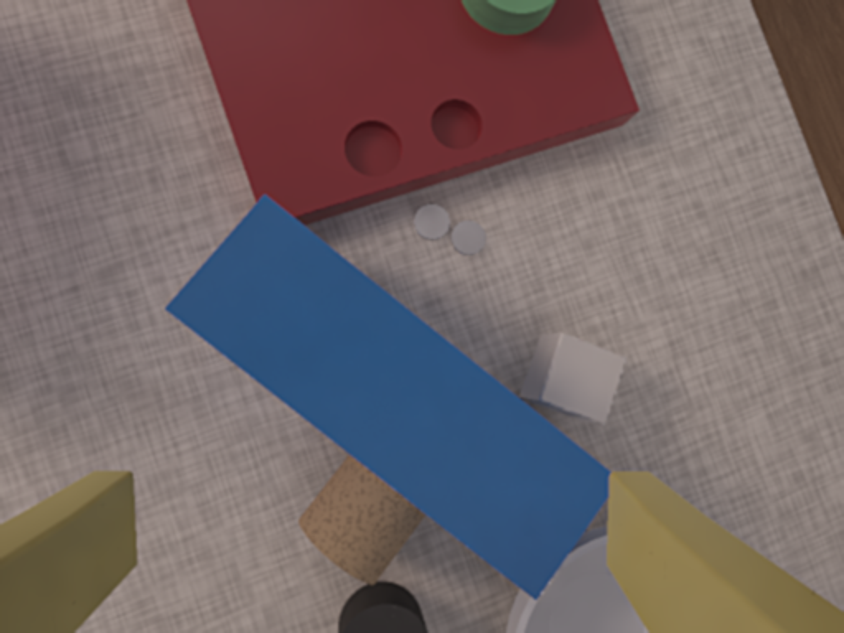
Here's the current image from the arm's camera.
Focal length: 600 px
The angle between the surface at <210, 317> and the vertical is 90°.
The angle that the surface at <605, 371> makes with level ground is 0°.
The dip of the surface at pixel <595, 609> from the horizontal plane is 0°.
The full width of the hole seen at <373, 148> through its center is 28 mm.
